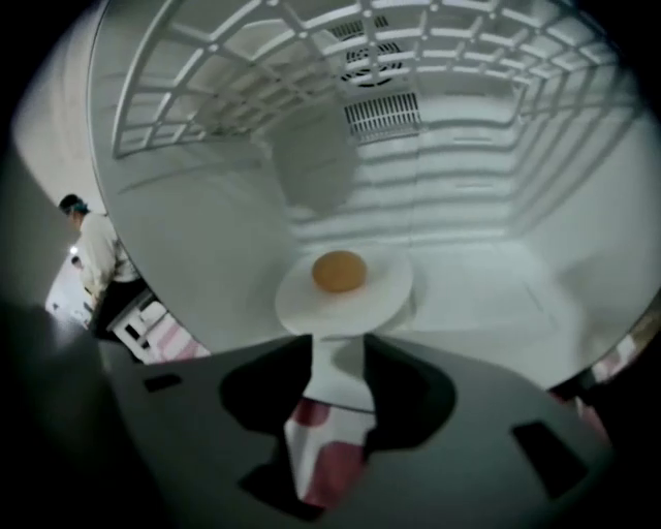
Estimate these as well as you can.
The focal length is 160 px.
**Question:** Find the brown egg and give the pixel.
**Answer:** <338, 271>

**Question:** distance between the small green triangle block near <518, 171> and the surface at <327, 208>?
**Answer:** I can't find the small green triangle block in this picture.

